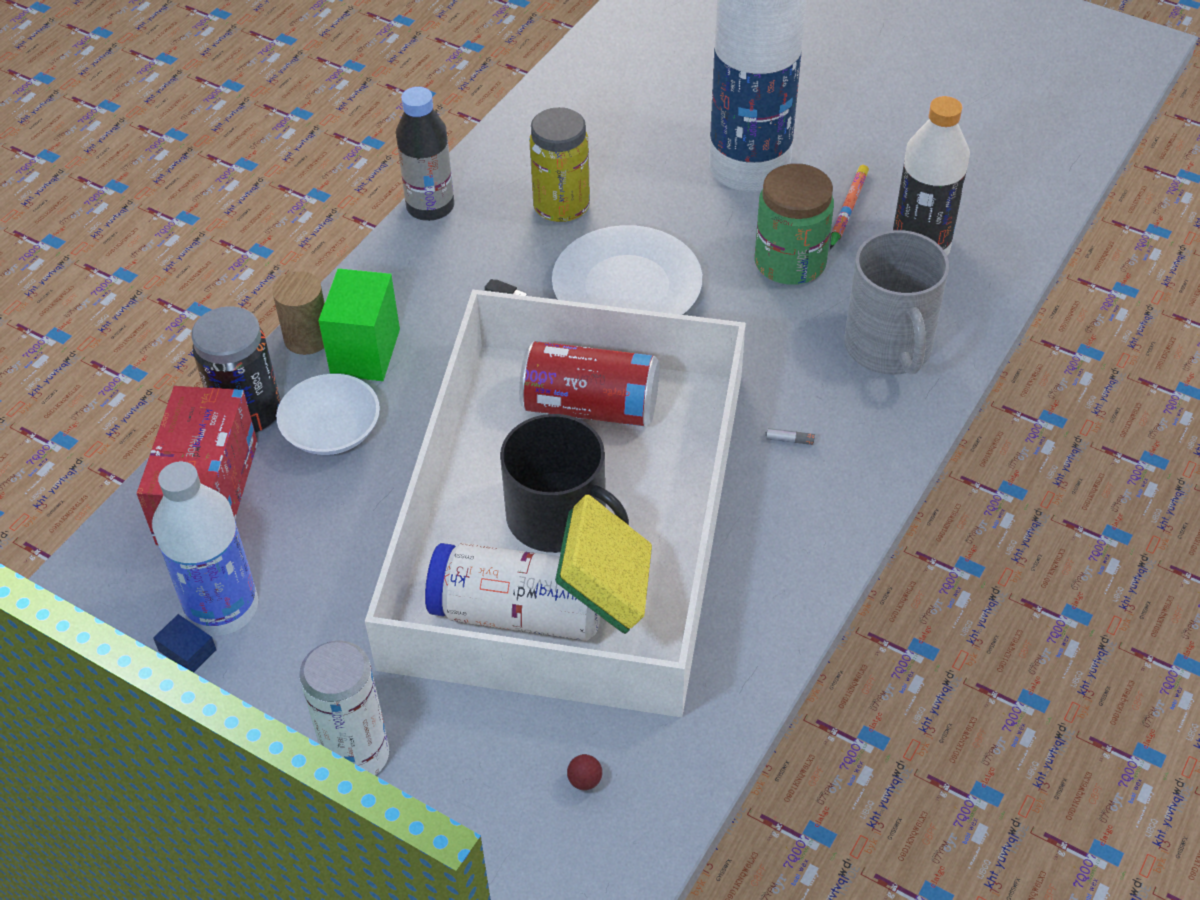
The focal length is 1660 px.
the jar at pixel [559, 164] camera range	1.7 metres
the bowl at pixel [328, 414] / point [680, 398] distance	0.3 metres
farther object (point [839, 675] | the can at pixel [345, 704])	Point [839, 675]
point [334, 382] camera depth	1.6 metres
the bowl at pixel [328, 414] observed depth	1.6 metres
